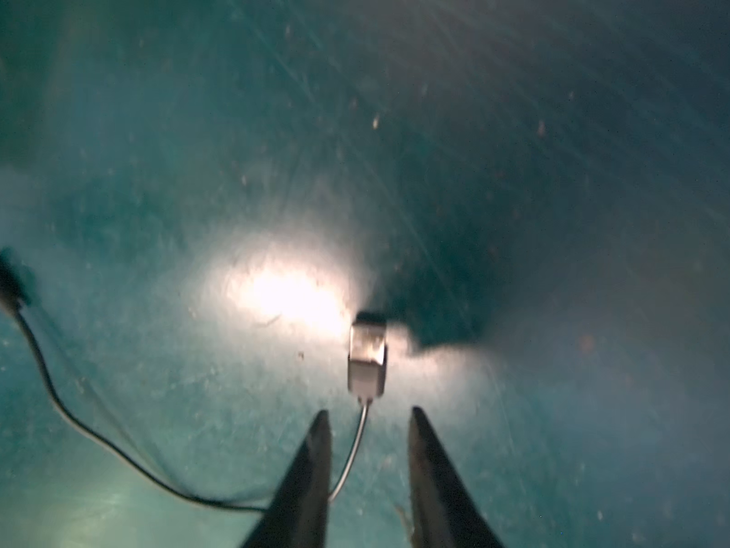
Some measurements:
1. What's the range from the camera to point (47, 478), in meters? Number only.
0.175
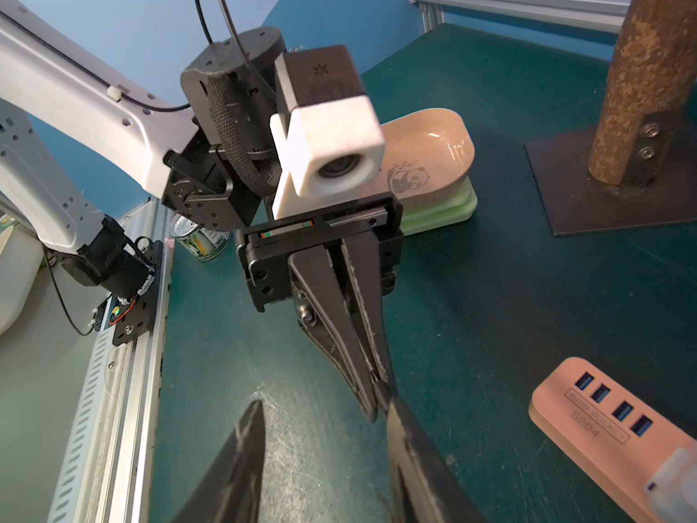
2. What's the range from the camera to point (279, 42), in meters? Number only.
0.179
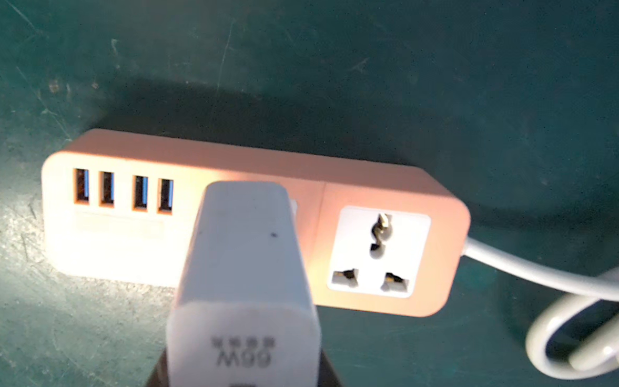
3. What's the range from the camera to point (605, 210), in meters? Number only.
0.194
